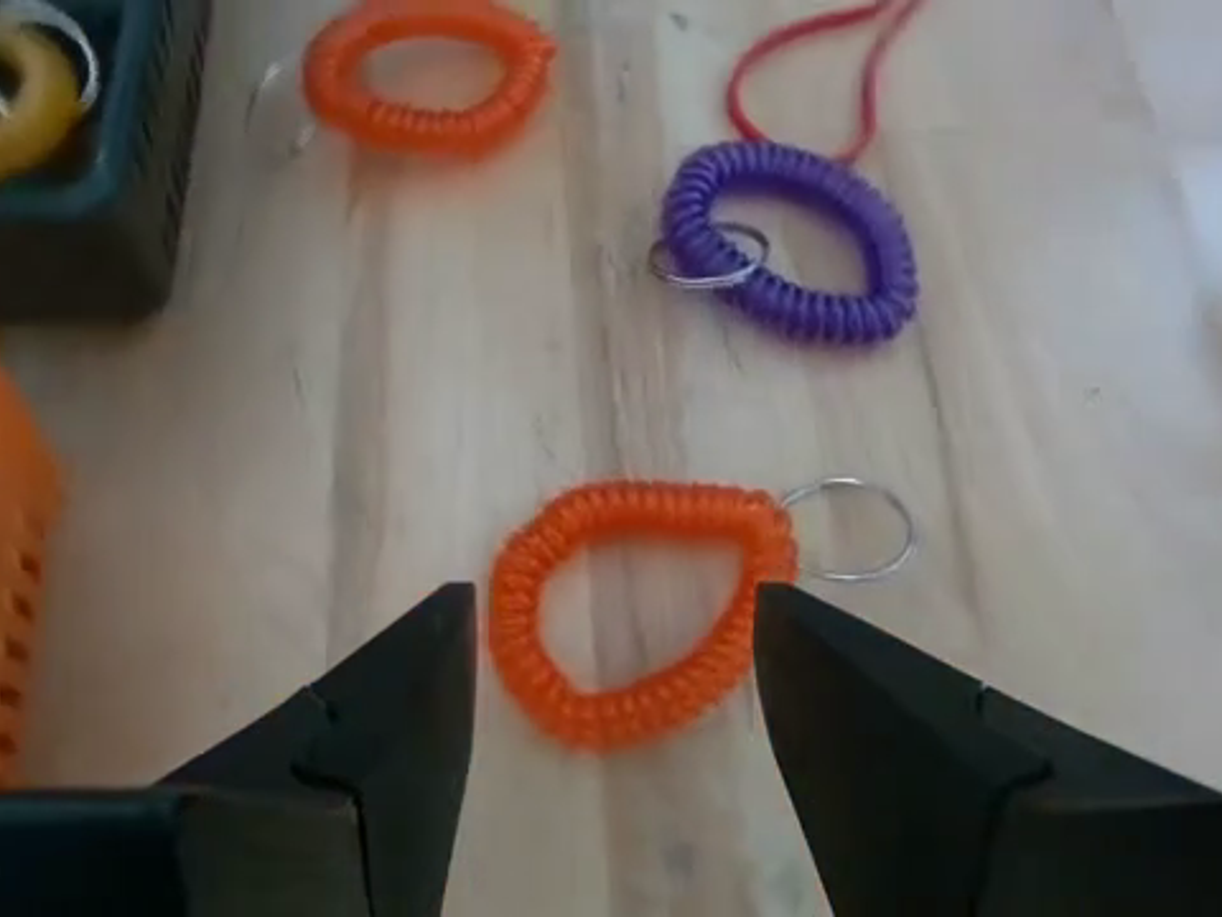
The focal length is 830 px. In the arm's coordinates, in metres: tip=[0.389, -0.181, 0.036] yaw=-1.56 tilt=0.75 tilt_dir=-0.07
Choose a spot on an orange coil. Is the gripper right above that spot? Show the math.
Orange coil: pixel (607, 722)
Where the gripper would land: (578, 660)
Offset right in the image ~ 0.004 m
Offset up in the image ~ -0.011 m
Image right, in the arm's axes = (cos(yaw), sin(yaw)) = (cos(-1.56), sin(-1.56)) = (0.011, -1.000)
Image up, in the arm's axes = (-sin(yaw), cos(yaw)) = (1.000, 0.011)
Move = offset right * image right + offset up * image up = 0.004 * (0.011, -1.000) + (-0.011) * (1.000, 0.011) = (-0.011, -0.004) m
New position = tip + move = (0.389, -0.181) + (-0.011, -0.004) = (0.378, -0.185) m
Distance to move = sqrt((-0.011)**2 + (-0.004)**2) = 0.012 m
Lined up (within 0.02 m)? 0.012 < 0.02, so yes
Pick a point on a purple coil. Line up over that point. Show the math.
Purple coil: pixel (815, 317)
Where the gripper would land: (578, 660)
Offset right in the image ~ 0.047 m
Offset up in the image ~ 0.064 m
Image right, in the arm's axes = (cos(yaw), sin(yaw)) = (cos(-1.56), sin(-1.56)) = (0.011, -1.000)
Image up, in the arm's axes = (-sin(yaw), cos(yaw)) = (1.000, 0.011)
Move = offset right * image right + offset up * image up = 0.047 * (0.011, -1.000) + 0.064 * (1.000, 0.011) = (0.065, -0.046) m
New position = tip + move = (0.389, -0.181) + (0.065, -0.046) = (0.454, -0.227) m
Distance to move = sqrt(0.065**2 + (-0.046)**2) = 0.080 m
Lined up already (within 0.02 m)? 0.080 >= 0.02, so no
